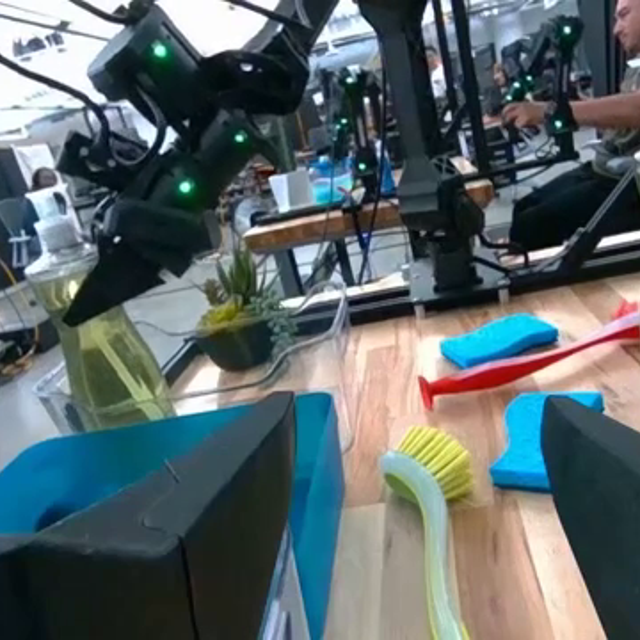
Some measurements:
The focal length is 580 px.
You're trying to reach the red-bristled pink brush located at x=502, y=372. Move left or right? -> Right
Distance, please: fingertips to the yellow-green brush located at x=427, y=470. Report lengths in m. -> 0.285m
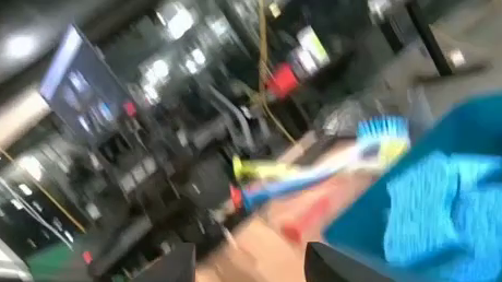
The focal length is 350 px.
You're trying to reach the bright blue sponge located at x=422, y=238. Move left or right? -> Right
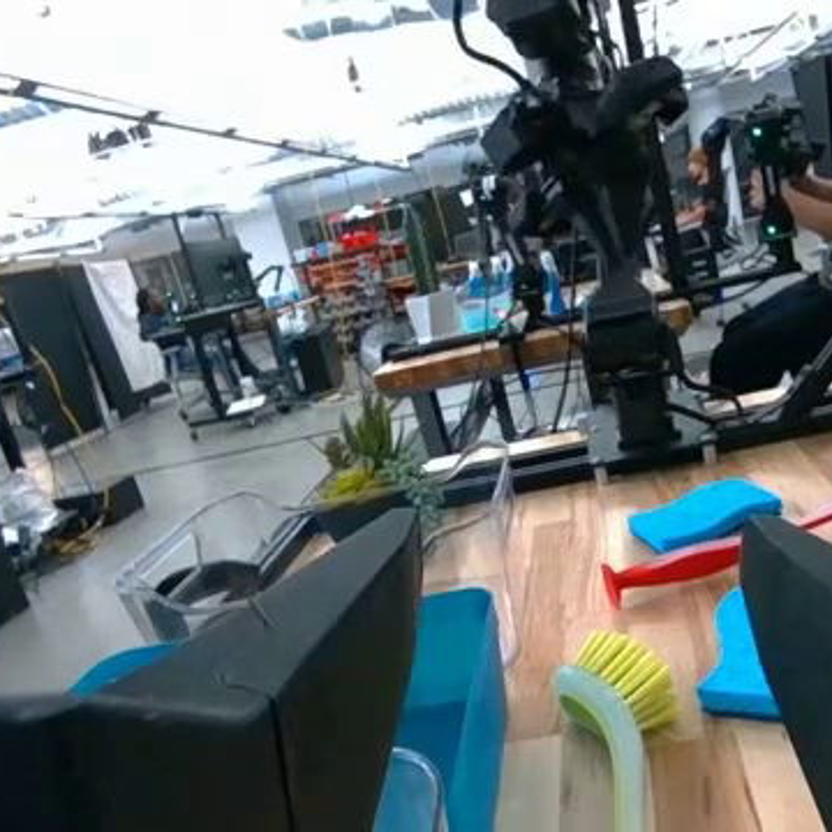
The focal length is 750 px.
You're trying to reach the red-bristled pink brush located at x=703, y=558. Move left or right? -> Right
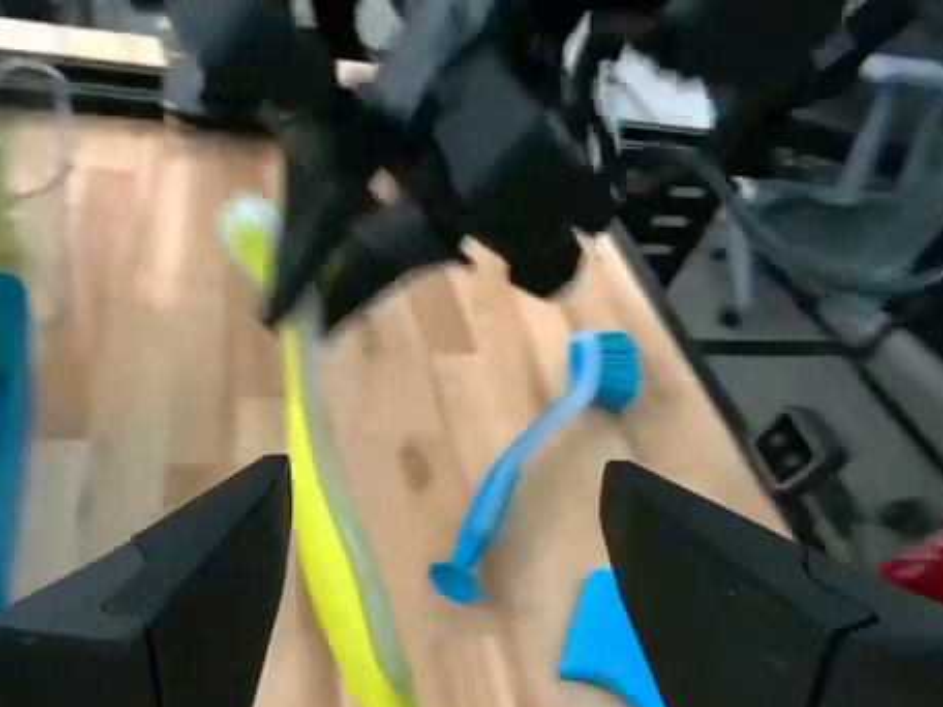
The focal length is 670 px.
You're trying to reach the teal dish brush. Move left or right? -> Right
